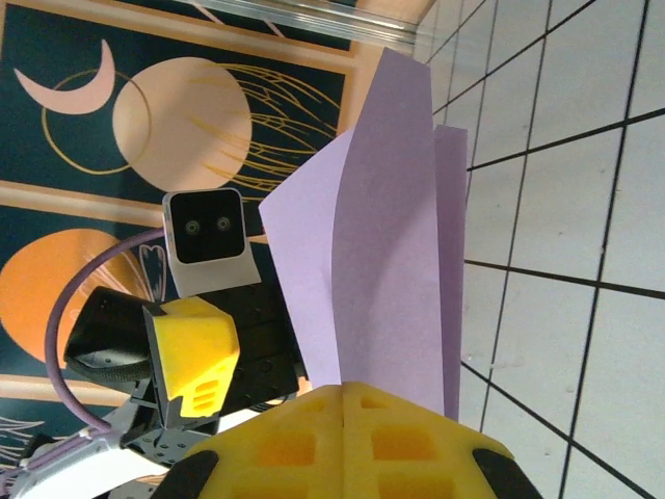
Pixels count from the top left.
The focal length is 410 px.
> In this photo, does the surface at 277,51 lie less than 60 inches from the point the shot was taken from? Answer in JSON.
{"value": true}
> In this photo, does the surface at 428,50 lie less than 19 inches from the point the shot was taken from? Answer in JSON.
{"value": false}
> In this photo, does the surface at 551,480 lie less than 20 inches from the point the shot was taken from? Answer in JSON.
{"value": true}
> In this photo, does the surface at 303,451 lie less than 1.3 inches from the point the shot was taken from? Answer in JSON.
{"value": false}
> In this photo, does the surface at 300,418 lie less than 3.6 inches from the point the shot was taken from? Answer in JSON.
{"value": true}
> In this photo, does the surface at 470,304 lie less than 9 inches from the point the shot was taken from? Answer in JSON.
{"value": false}
